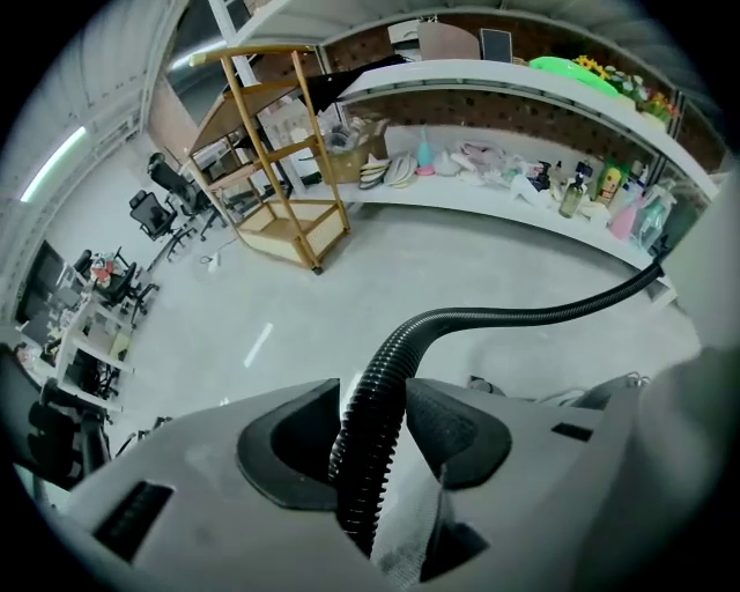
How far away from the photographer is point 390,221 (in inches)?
31.90

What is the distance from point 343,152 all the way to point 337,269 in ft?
1.671

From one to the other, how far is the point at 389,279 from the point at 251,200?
1.701 m

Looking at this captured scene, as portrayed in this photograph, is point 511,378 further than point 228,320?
No

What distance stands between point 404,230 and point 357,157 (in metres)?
0.377

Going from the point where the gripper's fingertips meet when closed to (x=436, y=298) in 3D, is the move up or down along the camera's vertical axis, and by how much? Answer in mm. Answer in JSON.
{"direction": "up", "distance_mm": 42}

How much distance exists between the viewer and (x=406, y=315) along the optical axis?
0.532m

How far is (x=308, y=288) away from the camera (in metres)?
0.679

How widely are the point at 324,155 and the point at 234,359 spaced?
2.784 ft

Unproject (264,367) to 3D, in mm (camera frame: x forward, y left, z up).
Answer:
(525, 386, -251)

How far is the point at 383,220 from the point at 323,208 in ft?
0.971

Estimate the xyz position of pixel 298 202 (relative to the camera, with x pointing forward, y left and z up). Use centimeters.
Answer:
(82.1, 40.2, 49.2)

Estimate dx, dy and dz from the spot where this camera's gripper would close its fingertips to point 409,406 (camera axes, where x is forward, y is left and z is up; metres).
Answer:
(-0.009, -0.015, -0.019)

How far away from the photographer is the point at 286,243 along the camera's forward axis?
2.032 ft

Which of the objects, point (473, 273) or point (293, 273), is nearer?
point (473, 273)

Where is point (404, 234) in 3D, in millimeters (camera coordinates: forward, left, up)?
(740, -129, 271)

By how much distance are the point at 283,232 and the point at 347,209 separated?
39.1 cm

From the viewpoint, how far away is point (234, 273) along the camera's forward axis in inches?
35.14

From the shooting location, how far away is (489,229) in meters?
0.661

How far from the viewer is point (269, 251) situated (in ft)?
2.500

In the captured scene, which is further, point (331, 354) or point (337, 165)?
point (337, 165)

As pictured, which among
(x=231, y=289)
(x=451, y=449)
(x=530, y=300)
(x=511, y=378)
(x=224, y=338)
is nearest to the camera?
(x=451, y=449)

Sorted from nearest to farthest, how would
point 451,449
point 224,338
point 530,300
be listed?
point 451,449
point 530,300
point 224,338

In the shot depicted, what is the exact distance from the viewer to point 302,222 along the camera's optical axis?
2.989ft

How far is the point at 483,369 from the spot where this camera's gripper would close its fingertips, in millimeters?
425

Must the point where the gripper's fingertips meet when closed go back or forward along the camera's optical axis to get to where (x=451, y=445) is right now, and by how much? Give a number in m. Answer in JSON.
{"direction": "back", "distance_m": 0.043}

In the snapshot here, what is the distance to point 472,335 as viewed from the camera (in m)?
0.453
